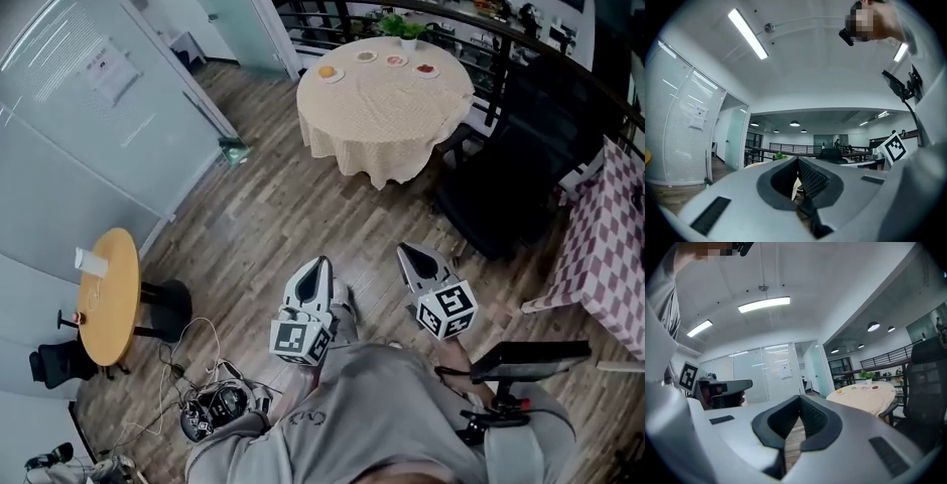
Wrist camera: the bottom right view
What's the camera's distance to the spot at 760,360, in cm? I'd estimate 231.6 cm.
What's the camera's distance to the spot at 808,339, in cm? I'd estimate 267.1 cm.
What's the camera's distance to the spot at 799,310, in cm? I'd estimate 262.3 cm.
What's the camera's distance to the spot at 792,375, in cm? I'd estimate 234.9 cm.
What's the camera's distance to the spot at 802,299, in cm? I'd estimate 214.2 cm.
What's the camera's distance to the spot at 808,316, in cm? I'd estimate 290.9 cm.
